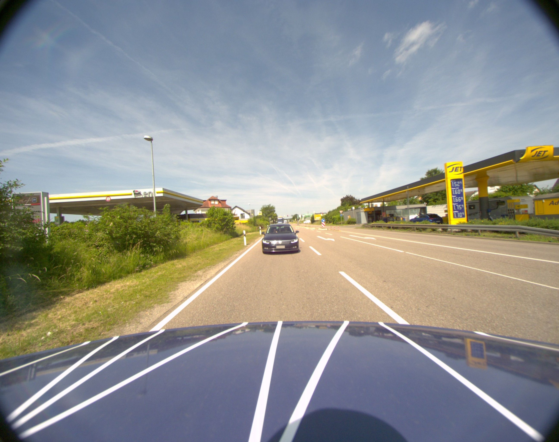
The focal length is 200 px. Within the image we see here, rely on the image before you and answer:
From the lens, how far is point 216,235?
17204 millimetres

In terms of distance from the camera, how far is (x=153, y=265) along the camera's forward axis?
804 cm

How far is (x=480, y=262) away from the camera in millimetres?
6788

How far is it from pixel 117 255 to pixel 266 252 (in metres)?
5.82

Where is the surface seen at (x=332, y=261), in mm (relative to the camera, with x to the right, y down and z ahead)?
(2043, 1533, 7780)

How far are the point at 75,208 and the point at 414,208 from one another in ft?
198

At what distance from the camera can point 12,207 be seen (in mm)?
4599

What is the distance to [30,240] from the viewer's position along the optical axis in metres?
4.58

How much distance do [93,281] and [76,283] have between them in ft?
1.68

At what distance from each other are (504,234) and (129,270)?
19582 millimetres

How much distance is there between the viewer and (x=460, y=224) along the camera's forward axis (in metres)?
15.0

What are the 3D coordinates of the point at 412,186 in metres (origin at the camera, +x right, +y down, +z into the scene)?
(17.58, -4.92, 26.22)

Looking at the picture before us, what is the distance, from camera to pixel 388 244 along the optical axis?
477 inches

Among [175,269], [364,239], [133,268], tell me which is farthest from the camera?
[364,239]

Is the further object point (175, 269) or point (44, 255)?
point (175, 269)

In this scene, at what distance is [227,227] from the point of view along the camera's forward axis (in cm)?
2040

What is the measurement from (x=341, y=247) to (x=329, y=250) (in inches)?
54.4

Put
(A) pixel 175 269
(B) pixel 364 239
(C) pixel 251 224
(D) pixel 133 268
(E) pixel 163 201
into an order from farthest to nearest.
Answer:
(C) pixel 251 224, (E) pixel 163 201, (B) pixel 364 239, (A) pixel 175 269, (D) pixel 133 268

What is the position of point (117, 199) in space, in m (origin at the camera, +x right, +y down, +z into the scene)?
(-19.73, -2.90, 23.73)

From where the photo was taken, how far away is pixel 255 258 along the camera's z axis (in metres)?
9.48

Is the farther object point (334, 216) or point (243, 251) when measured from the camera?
point (334, 216)

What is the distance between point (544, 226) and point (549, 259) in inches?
257
